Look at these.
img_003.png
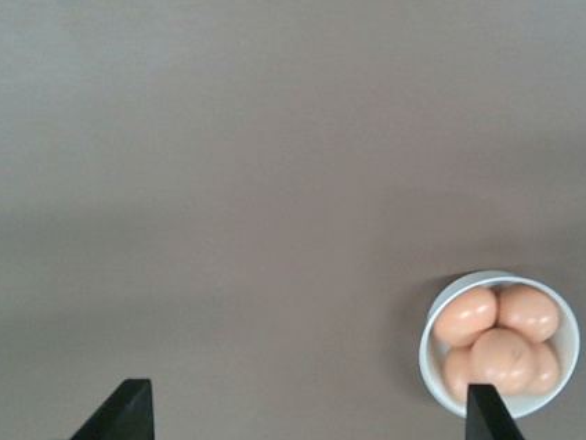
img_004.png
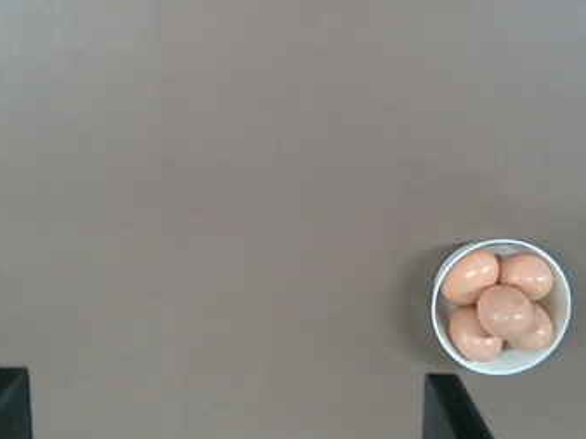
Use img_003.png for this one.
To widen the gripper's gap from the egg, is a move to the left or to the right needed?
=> left
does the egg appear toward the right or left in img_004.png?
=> right
